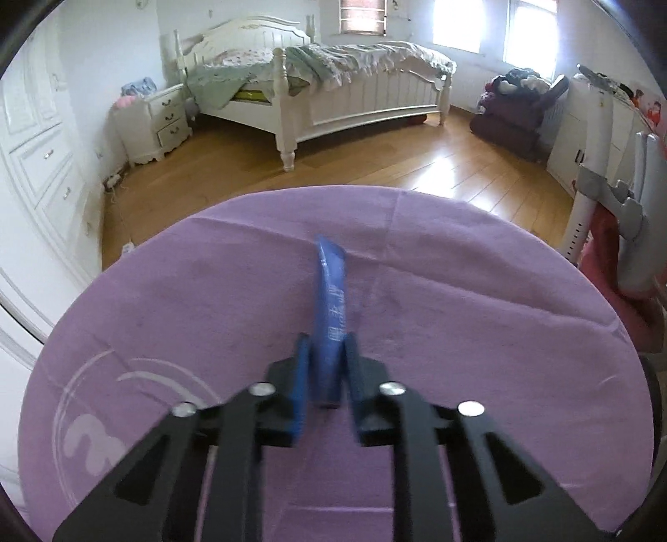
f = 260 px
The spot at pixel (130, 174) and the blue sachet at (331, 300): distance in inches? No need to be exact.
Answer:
95in
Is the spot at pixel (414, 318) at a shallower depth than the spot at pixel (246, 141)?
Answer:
yep
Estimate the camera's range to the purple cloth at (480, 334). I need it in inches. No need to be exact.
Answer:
5in
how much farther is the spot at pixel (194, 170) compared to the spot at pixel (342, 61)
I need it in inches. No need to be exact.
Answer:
17in
